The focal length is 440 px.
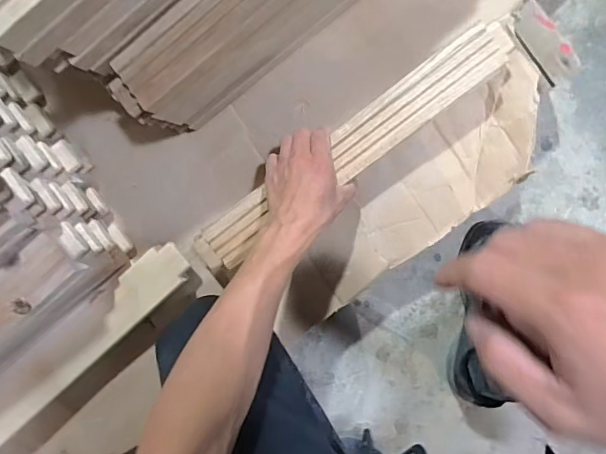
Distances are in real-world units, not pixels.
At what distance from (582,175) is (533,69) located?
0.667 feet

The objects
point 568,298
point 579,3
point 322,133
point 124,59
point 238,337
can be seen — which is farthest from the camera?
point 579,3

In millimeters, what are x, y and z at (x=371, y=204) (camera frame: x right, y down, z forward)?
(85, -28, 538)

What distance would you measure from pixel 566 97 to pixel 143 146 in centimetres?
57.2

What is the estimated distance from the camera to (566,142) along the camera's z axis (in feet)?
1.98

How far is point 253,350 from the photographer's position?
37.4 centimetres

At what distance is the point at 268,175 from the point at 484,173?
0.26 m

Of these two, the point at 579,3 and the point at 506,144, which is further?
the point at 579,3

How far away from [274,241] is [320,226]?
5.2cm

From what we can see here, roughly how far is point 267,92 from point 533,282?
0.43 meters

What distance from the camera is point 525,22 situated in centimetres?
49.1

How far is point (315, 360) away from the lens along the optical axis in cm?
67.1

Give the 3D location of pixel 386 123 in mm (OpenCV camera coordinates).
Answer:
(92, -113, 476)

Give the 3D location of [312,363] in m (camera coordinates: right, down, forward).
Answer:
(0.016, 0.209, 0.671)

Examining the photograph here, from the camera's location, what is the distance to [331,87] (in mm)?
524

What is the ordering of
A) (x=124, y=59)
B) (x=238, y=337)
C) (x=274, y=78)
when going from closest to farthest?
1. (x=238, y=337)
2. (x=124, y=59)
3. (x=274, y=78)

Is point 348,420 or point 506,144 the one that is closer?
point 506,144

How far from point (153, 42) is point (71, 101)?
0.716 ft

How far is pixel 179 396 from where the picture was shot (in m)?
0.33

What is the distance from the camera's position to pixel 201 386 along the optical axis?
13.33 inches

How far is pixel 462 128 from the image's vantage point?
0.52 m

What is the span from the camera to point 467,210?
1.760 ft

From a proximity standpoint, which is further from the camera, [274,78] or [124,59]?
[274,78]
